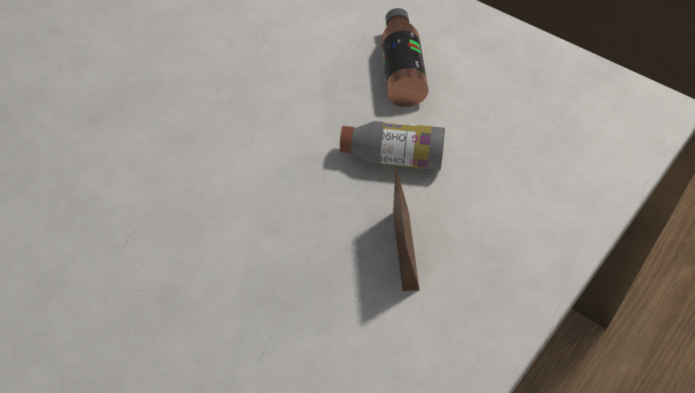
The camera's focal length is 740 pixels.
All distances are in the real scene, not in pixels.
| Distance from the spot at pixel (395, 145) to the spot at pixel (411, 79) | 10.0 centimeters |
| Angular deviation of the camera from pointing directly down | 38° |
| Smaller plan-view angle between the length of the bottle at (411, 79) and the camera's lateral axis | 87° |
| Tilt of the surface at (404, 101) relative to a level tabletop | 90° |
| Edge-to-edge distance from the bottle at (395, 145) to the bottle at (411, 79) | 5.4 centimeters |
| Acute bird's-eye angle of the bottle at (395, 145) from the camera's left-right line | 8° |
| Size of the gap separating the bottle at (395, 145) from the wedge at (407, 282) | 5.1 centimeters |
